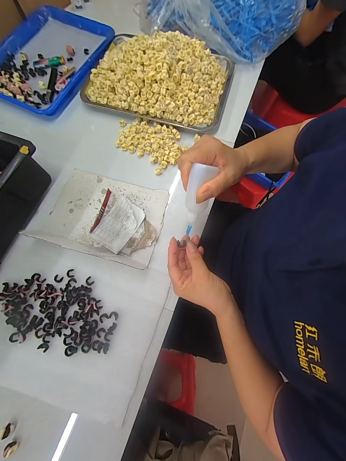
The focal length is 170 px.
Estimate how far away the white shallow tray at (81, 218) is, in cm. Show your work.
Edge pixels: (23, 231), (147, 266)
True size ≈ 26.0 cm
Size in the image = √((147 - 23)² + (266 - 231)²) = 129 px
Distance = focal length · true size / size in the image = 170 · 26.0 / 129 = 34.3 cm
